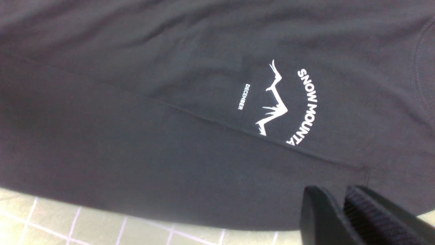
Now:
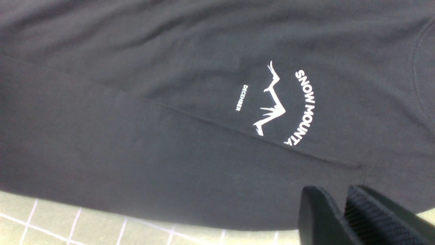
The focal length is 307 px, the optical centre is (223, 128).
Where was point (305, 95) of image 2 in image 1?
[307, 94]
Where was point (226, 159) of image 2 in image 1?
[228, 158]
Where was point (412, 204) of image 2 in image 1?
[416, 207]
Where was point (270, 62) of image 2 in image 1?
[272, 61]
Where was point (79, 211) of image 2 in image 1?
[79, 209]
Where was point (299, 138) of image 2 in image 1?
[301, 137]
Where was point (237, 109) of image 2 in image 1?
[239, 107]
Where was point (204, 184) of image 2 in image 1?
[205, 183]
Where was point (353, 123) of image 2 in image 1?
[355, 121]
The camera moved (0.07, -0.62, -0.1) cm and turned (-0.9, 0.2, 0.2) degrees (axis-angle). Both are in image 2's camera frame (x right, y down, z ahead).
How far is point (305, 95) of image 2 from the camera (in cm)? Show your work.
Same point in image 1: (307, 94)
Lens distortion: small
Corrected for the turn = (307, 94) rotated by (0.9, -0.2, -0.2) degrees = (306, 89)
Parallax in y = 89 - 95 = -6 px, too small to triangulate
Estimated depth ≈ 31.5 cm
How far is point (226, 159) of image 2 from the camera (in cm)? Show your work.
Same point in image 1: (228, 158)
Lens distortion: small
Corrected for the turn = (228, 158) rotated by (0.9, -0.2, -0.2) degrees = (227, 153)
Parallax in y = 153 - 159 = -6 px, too small to triangulate
Estimated depth ≈ 31.1 cm
